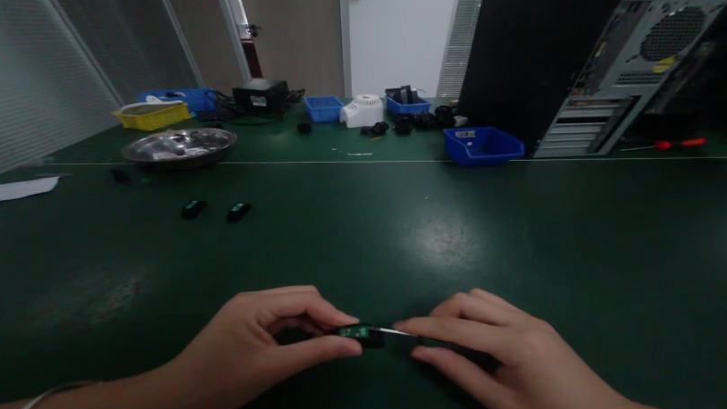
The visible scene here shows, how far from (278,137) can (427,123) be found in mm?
383

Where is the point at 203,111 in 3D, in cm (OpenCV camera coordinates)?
(-48.2, -37.3, 81.3)

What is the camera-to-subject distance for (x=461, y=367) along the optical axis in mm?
194

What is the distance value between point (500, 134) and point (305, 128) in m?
0.460

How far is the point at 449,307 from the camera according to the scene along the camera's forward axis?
0.717 ft

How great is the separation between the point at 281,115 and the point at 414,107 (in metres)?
0.398

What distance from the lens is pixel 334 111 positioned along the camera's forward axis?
2.485ft

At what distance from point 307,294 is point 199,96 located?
97.5cm

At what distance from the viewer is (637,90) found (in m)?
0.460

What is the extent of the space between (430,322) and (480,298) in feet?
0.153

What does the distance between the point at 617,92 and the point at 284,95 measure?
33.27 inches

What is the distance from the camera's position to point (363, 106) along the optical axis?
711 millimetres

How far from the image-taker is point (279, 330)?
0.232 metres

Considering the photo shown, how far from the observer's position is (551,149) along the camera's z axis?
0.552 meters

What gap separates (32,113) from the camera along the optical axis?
1584 mm

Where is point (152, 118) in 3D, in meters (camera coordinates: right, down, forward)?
(-0.548, -0.299, 0.703)

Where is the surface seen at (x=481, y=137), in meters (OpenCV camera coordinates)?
(0.258, -0.193, 0.587)

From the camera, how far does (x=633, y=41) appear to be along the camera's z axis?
388 mm
